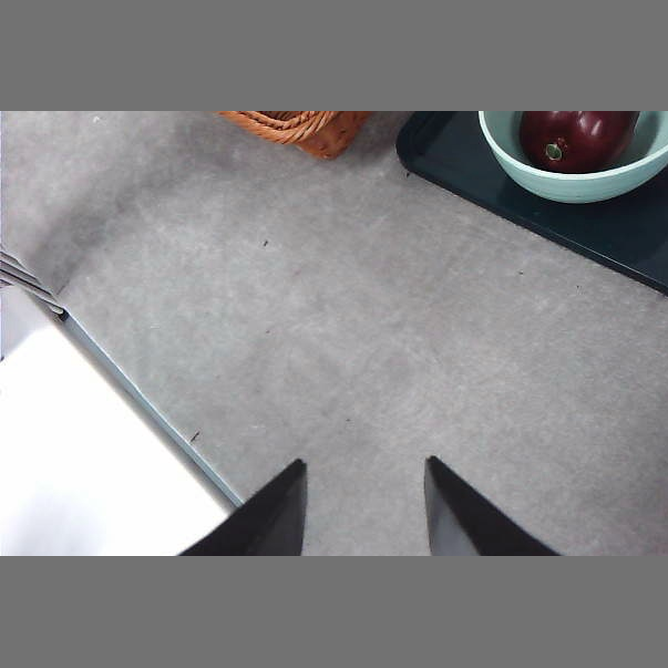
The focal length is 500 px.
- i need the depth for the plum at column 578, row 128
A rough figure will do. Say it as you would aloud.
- Twenty-eight centimetres.
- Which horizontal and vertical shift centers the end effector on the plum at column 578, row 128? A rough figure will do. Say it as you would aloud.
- Right: twelve centimetres / up: nine centimetres.
